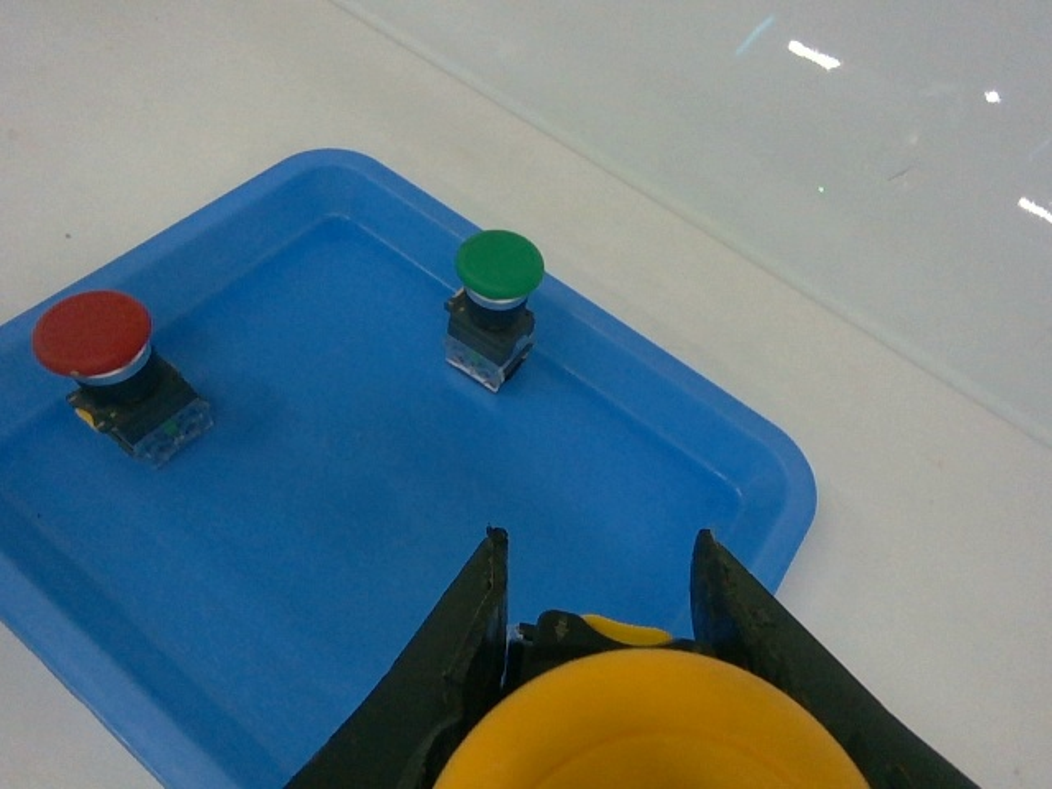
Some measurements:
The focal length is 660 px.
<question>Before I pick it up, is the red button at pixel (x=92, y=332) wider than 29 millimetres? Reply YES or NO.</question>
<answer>YES</answer>
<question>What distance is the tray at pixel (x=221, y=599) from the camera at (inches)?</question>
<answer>10.3 inches</answer>
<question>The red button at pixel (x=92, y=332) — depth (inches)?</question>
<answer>9.2 inches</answer>
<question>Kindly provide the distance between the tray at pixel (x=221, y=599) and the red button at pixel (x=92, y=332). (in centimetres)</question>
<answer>11.3 centimetres</answer>
